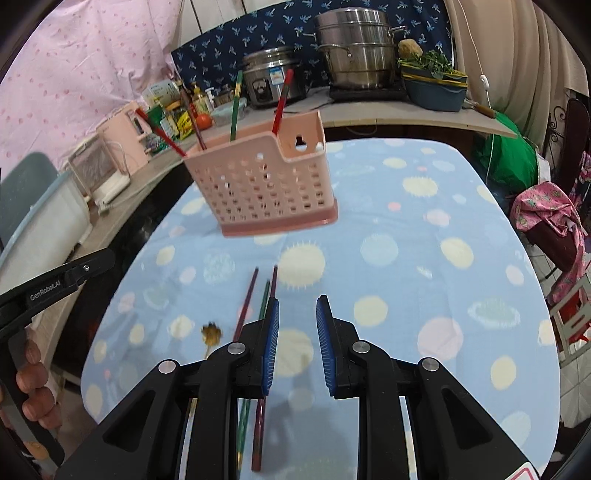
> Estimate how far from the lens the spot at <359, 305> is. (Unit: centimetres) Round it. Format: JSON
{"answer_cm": 23}
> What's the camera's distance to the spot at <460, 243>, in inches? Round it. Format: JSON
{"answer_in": 9}
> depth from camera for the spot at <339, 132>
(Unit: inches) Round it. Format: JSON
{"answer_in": 23}
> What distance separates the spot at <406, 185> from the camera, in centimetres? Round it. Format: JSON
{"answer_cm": 34}
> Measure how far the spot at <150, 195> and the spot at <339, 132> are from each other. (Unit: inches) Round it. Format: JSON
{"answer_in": 25}
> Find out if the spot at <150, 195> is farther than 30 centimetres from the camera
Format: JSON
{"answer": true}
